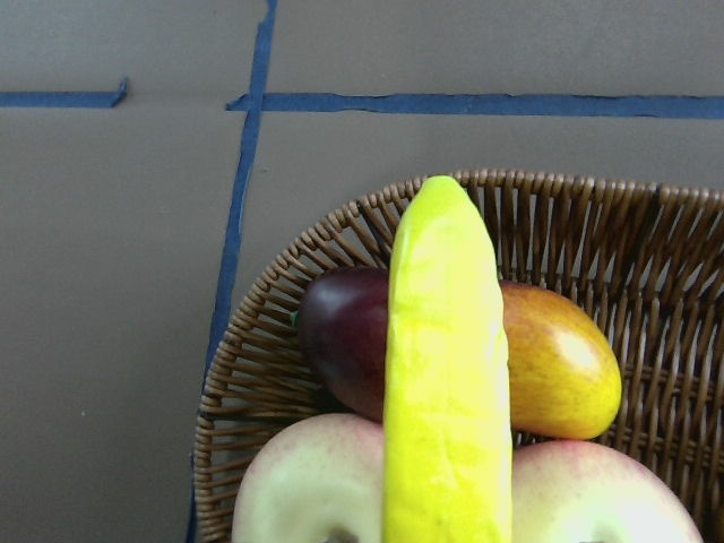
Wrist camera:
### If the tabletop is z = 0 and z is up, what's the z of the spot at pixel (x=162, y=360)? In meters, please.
0.000 meters.

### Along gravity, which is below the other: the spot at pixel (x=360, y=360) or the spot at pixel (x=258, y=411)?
The spot at pixel (x=258, y=411).

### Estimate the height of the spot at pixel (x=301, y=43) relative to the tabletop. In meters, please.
0.000 meters.

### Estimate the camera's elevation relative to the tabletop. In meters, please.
0.245 meters.

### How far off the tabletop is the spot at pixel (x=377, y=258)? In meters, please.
0.026 meters.

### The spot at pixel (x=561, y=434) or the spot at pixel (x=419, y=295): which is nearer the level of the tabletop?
The spot at pixel (x=561, y=434).

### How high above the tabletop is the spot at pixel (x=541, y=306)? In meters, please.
0.057 meters.

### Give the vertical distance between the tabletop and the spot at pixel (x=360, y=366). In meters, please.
0.064 meters.

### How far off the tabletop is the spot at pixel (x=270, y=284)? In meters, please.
0.045 meters.

